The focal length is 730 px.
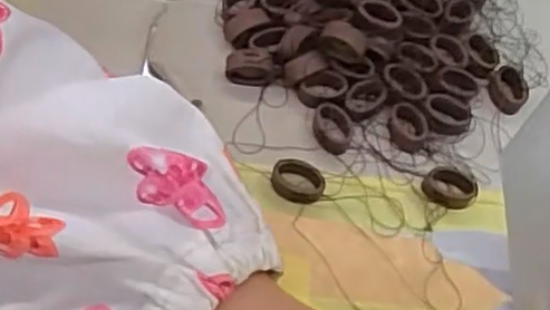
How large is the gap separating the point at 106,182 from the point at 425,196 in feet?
0.468

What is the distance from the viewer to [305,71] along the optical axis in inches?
12.55

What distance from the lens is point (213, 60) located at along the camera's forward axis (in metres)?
0.329

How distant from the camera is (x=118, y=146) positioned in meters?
0.218

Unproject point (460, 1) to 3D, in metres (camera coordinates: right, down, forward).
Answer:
(0.091, -0.075, 0.361)

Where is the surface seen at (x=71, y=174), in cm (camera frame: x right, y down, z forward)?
(-6.2, 0.6, 22.2)

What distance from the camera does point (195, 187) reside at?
22.2 centimetres

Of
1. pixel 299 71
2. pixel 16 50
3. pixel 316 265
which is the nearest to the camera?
pixel 16 50

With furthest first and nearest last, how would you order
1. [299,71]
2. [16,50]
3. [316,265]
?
1. [299,71]
2. [316,265]
3. [16,50]

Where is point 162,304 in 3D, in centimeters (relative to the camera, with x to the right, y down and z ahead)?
(-3.3, 4.4, 21.3)

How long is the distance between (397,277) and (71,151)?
0.138 meters

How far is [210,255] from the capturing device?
21.9cm

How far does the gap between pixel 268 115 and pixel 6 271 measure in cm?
13.4

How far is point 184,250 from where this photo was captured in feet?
0.716

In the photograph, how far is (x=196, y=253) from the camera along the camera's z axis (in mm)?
219

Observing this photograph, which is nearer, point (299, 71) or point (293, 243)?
point (293, 243)

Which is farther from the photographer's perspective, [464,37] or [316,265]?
[464,37]

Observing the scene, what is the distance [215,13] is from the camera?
0.336 metres

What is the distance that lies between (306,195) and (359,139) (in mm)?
38

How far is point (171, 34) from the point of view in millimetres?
338

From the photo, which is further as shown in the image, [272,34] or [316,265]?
[272,34]

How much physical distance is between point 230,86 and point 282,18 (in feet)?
0.131

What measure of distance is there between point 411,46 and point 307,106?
56mm
